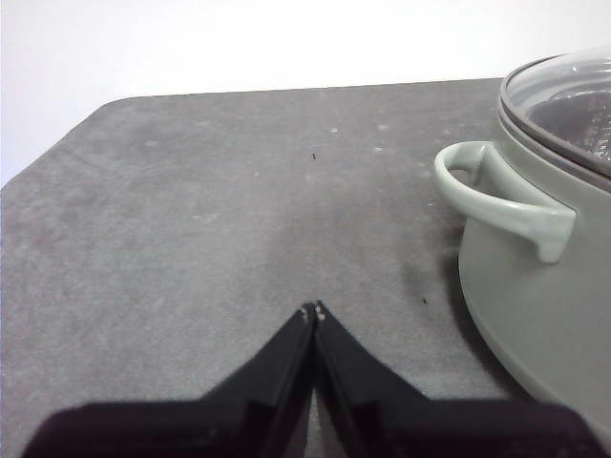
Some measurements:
Which is at less depth: the point at <429, 364> or the point at <311, 333>?

The nearer one is the point at <311, 333>.

Of the point at <314, 52> and the point at <562, 438>, which lies nearer to the camera?

The point at <562, 438> is closest.

Which one is farther, camera-wise: the point at <564, 174> or the point at <430, 262>?

The point at <430, 262> is deeper.

What distance is the point at <250, 312> from the camera at?

0.299 meters, roughly.

Please give distance of the point at <564, 174> from the point at <430, 262>.

I'd say 0.173 meters.

What's the spatial distance between the point at <311, 333> and the point at <250, 312>?

0.197 meters or so.

